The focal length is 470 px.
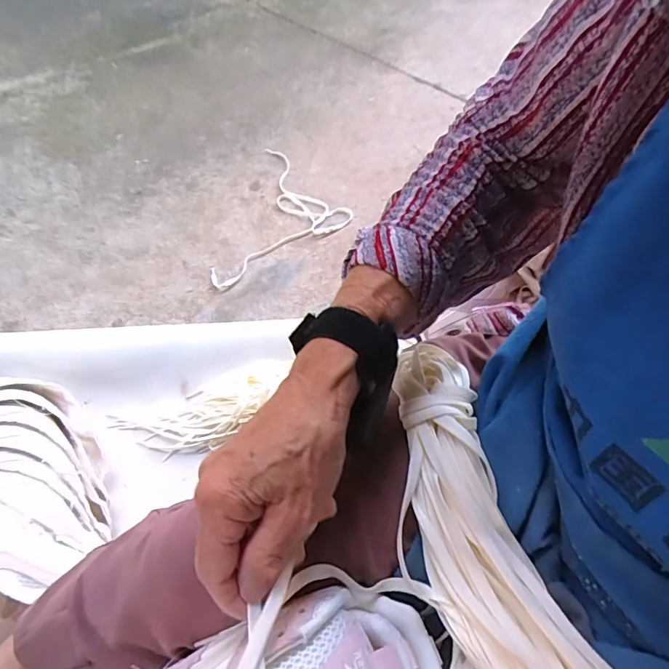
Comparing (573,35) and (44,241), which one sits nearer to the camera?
(573,35)

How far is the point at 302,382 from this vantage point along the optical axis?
250 millimetres

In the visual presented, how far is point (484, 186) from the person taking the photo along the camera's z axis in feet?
0.951

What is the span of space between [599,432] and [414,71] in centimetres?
159.3

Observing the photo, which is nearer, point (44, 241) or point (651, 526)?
point (651, 526)

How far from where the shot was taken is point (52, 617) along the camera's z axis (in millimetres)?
372

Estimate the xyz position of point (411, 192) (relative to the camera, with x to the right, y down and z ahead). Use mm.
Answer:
(48, -88, 293)

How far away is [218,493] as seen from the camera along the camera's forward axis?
22.8cm

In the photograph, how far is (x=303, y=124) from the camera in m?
1.302

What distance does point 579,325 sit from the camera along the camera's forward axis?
0.821ft

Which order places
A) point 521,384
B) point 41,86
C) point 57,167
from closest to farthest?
1. point 521,384
2. point 57,167
3. point 41,86

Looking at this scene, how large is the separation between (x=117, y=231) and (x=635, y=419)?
106.3 cm

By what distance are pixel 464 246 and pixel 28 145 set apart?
4.778ft

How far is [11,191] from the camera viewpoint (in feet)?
3.796

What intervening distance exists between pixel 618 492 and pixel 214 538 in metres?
0.198

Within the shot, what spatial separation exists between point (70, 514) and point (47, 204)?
0.874 m

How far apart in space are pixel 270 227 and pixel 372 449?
2.648 ft

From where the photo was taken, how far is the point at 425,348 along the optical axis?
36.9 centimetres

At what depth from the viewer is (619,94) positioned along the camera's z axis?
220mm

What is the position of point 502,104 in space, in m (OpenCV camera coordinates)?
(0.099, -0.136, 0.279)

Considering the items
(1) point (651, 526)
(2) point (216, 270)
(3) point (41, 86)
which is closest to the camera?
(1) point (651, 526)

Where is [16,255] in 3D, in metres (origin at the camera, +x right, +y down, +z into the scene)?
(-0.681, -0.169, 1.014)

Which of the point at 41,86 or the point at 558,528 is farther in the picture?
the point at 41,86
